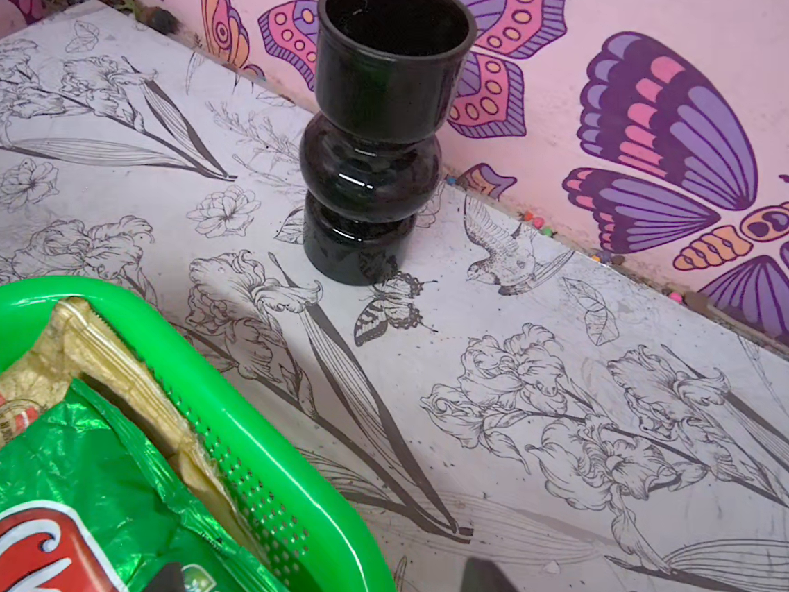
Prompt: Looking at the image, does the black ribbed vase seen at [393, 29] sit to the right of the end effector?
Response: yes

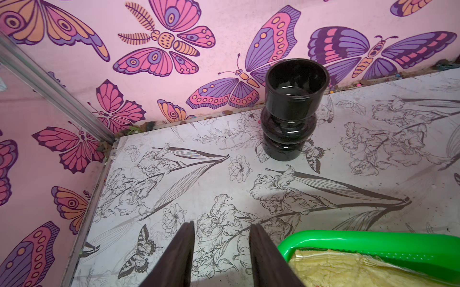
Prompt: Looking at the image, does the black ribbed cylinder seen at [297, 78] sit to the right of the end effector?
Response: yes

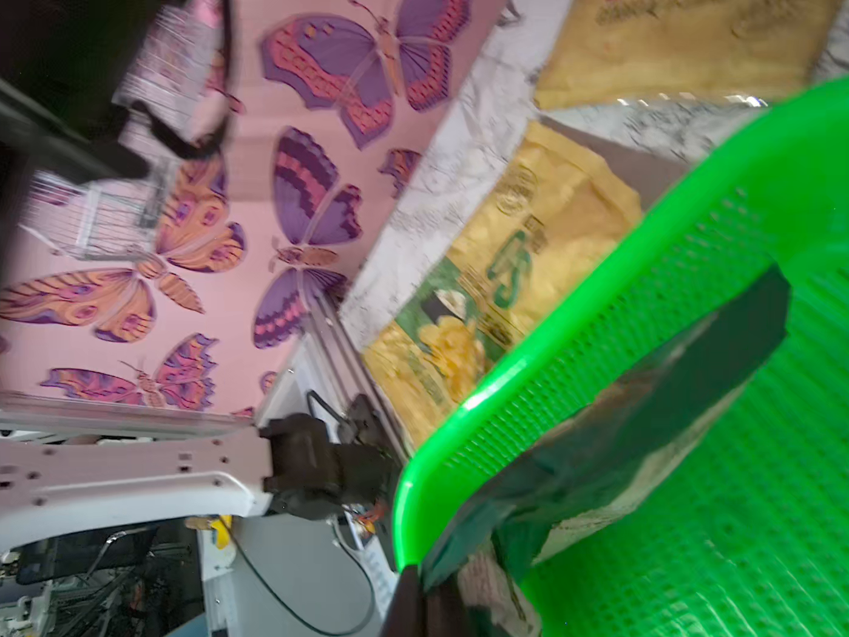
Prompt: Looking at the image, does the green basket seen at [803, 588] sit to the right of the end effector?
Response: yes

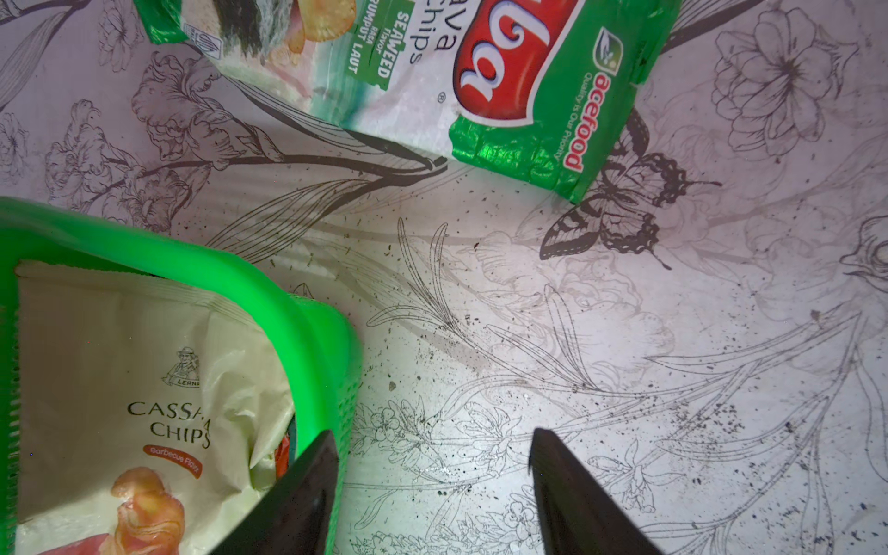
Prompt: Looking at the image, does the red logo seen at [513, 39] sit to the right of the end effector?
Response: yes

